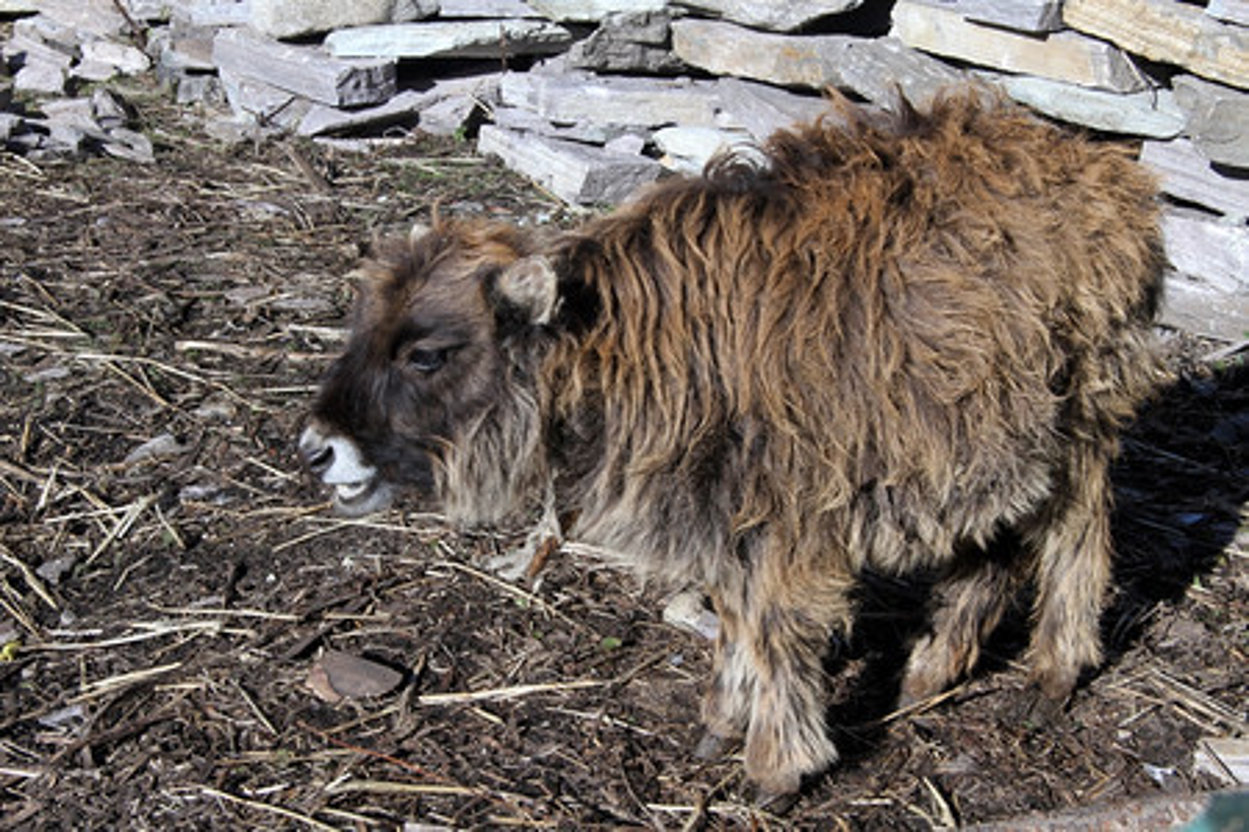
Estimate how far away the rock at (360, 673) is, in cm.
537.9
